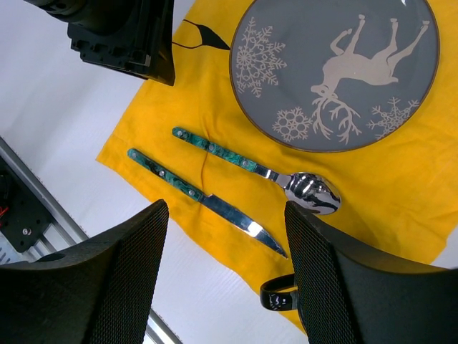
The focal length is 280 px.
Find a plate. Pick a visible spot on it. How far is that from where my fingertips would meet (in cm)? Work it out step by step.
Where the fingertips would meet: at (224, 205), depth ≈ 14.9 cm
Plate: at (330, 74), depth ≈ 30.9 cm
Forward = object depth - fingertip depth = 30.9 - 14.9 = 16.0 cm
Right of the fingertips ≈ 11.4 cm
Down from the fingertips ≈ -12.5 cm
Total distance = sqrt(forward^2 + right^2 + down^2) = sqrt(16.0^2 + 11.4^2 + (-12.5)^2) = 23.3 cm
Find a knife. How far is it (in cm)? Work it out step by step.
Pixel: (227, 211)
Opposite edges: (129, 149), (280, 245)
Size in pixels = sqrt((280 - 129)^2 + (245 - 149)^2) = 179 px
True size ≈ 22.1 cm
Distance from the camera = focal length * true size / size in pixels = 280 * 22.1 / 179 = 34.6 cm
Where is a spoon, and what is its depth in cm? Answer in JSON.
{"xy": [308, 189], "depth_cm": 29.5}
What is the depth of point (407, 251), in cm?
27.4
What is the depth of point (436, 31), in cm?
27.4
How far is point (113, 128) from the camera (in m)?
0.379
